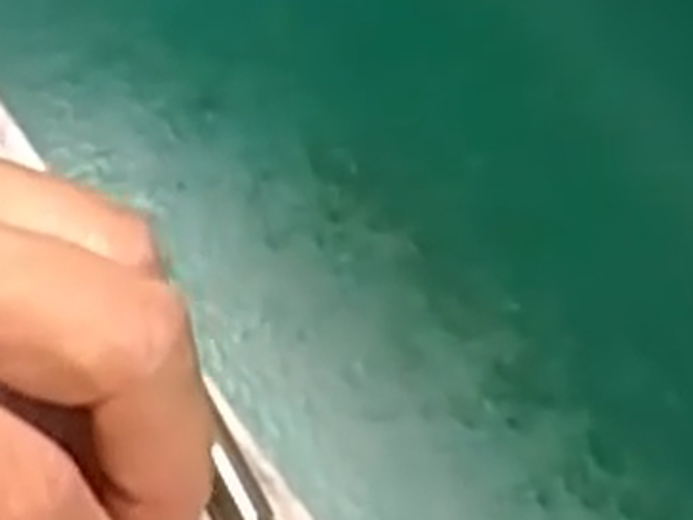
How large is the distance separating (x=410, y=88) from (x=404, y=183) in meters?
0.047

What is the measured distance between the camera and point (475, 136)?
0.698 metres

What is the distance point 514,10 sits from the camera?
67.4 centimetres

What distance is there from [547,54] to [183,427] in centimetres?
52.8

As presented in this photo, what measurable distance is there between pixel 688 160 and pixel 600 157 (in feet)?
0.128

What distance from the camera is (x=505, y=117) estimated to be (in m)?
0.693

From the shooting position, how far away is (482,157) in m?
0.701

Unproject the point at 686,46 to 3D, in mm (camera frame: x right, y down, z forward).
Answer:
(151, -96, 663)

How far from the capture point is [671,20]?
660 mm

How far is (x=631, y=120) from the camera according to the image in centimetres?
68.4

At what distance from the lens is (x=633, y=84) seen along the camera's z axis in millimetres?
682

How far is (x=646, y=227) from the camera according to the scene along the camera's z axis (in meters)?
0.684

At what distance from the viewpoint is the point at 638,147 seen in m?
0.688

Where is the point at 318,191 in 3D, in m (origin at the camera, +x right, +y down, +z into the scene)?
(-0.014, -0.034, 0.719)

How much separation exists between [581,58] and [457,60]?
2.23 inches

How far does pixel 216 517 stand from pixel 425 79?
0.506m

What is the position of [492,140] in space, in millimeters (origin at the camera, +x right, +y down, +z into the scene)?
(69, -57, 695)
